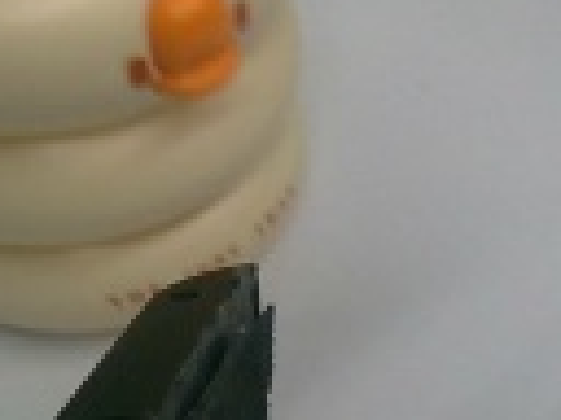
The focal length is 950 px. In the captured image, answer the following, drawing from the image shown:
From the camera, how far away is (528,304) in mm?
238

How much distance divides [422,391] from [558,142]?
0.10 metres

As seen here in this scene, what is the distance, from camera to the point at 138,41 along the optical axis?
0.17 metres

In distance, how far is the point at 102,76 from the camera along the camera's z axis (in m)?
0.17

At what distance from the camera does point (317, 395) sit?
225mm

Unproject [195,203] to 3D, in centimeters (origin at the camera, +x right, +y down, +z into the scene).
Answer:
(-1.7, -0.1, 20.8)

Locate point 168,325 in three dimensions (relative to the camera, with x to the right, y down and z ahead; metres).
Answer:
(-0.010, 0.011, 0.090)

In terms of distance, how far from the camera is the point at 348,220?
0.26 metres

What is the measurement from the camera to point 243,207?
8.78 inches

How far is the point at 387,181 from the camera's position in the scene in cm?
26.7

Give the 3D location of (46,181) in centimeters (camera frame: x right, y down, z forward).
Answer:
(-4.3, -0.5, 19.0)

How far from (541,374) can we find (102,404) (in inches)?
6.66

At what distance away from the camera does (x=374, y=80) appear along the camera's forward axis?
29.3cm

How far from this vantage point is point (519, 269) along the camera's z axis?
246 mm
